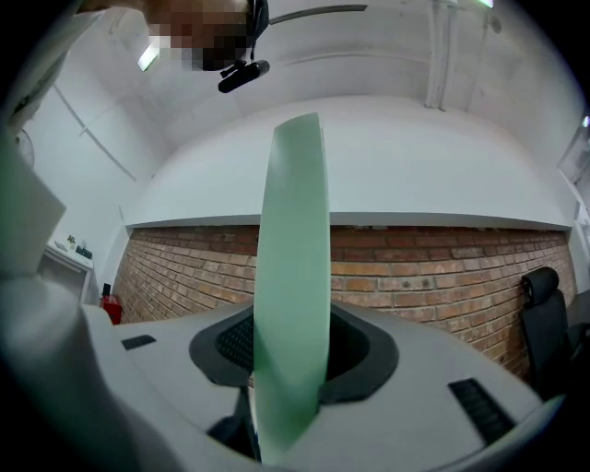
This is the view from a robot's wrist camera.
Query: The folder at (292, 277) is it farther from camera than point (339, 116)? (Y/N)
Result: N
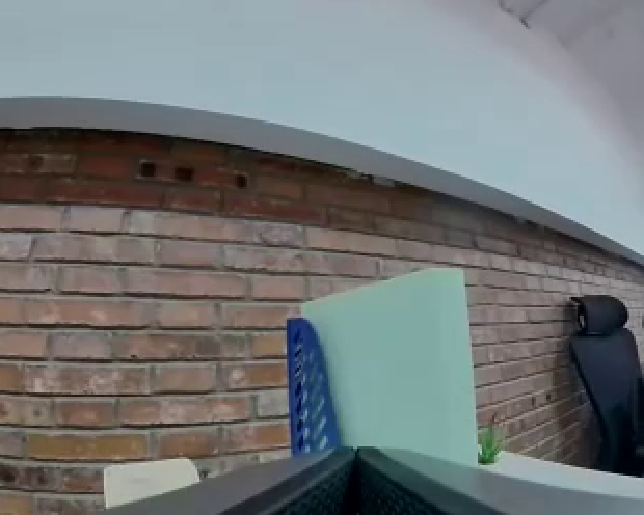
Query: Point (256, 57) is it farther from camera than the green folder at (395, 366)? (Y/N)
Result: Y
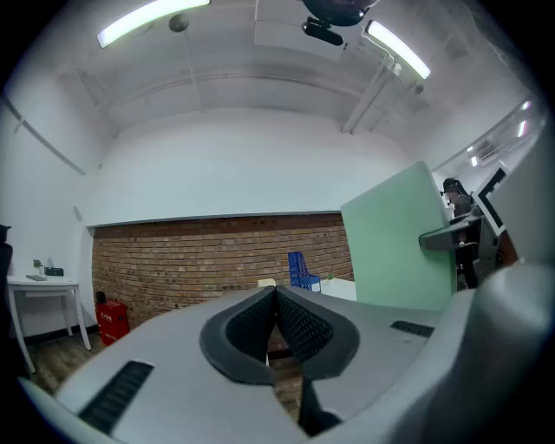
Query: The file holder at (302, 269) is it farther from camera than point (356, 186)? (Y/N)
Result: N
